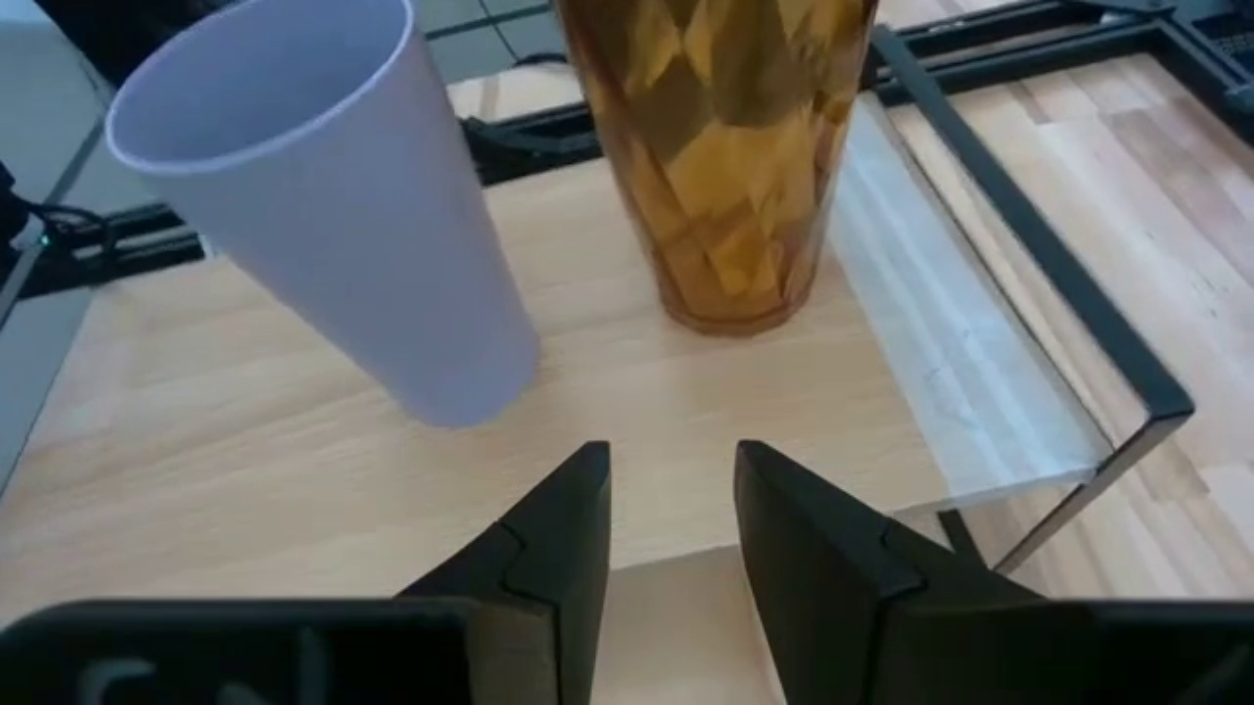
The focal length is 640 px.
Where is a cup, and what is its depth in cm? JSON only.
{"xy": [320, 91], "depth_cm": 18.2}
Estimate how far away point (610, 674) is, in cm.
31.8
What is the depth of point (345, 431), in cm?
25.0
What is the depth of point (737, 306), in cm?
22.7
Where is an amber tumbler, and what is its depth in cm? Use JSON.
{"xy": [720, 77], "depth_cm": 15.0}
